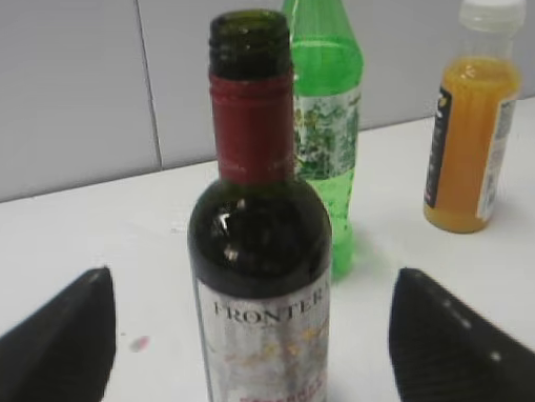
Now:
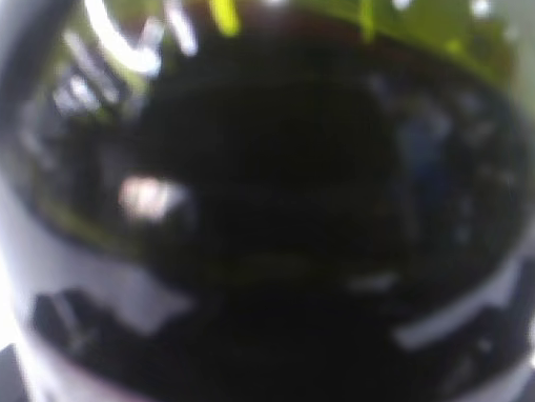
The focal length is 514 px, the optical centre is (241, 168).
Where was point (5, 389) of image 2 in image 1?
on the gripper
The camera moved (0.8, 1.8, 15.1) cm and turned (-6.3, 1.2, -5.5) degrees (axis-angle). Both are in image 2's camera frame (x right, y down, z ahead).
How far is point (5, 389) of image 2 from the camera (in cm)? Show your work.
Match in image 1: it moves with the camera, so can't triangulate
Estimated depth ≈ 7.1 cm
